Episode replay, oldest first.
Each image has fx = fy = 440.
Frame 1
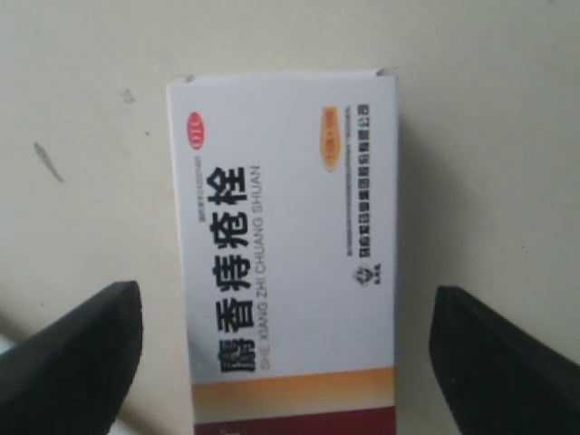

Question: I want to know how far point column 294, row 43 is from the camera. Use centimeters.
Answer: 13.8

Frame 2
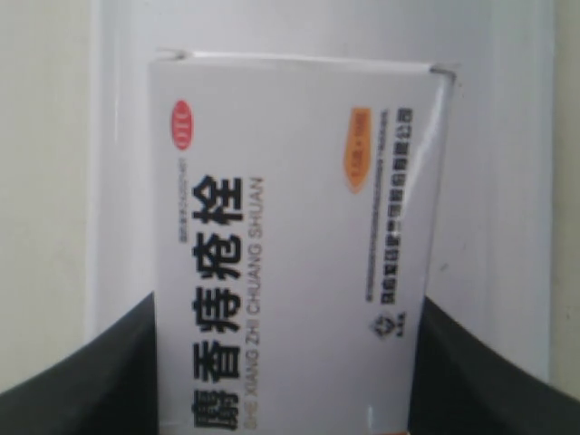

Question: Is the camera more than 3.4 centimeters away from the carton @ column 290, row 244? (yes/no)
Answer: Yes.

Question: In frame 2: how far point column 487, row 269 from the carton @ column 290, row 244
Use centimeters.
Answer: 12.4

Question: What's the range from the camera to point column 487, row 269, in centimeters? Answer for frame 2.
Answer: 17.8

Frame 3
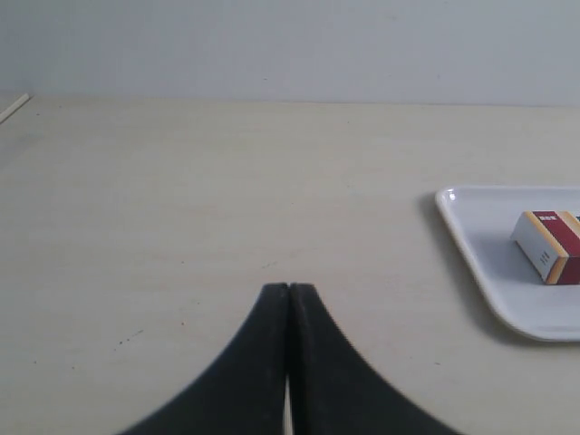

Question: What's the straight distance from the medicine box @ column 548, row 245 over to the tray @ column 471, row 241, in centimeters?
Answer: 6.4

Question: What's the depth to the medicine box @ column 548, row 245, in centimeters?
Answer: 36.0

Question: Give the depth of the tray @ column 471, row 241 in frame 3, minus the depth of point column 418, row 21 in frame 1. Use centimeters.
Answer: 26.9

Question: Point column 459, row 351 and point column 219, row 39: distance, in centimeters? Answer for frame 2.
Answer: 17.2

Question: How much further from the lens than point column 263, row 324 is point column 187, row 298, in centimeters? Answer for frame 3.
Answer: 25.7

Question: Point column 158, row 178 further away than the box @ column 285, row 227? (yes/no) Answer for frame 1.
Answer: Yes.

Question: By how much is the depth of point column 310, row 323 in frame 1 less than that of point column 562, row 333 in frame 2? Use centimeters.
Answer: 5.1

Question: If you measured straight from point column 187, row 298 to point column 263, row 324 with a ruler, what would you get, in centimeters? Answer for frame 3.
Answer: 27.2

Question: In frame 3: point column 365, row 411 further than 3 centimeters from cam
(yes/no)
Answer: Yes.

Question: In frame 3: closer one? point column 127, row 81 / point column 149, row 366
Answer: point column 149, row 366

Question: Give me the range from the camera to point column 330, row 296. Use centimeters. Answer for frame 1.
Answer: 12.0

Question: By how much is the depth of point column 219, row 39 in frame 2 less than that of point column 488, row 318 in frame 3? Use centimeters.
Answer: 13.2

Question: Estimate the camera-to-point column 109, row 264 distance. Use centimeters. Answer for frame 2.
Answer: 21.5

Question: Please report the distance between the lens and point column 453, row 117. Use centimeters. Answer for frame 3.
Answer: 63.9

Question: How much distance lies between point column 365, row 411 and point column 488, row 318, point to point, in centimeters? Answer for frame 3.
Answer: 31.5

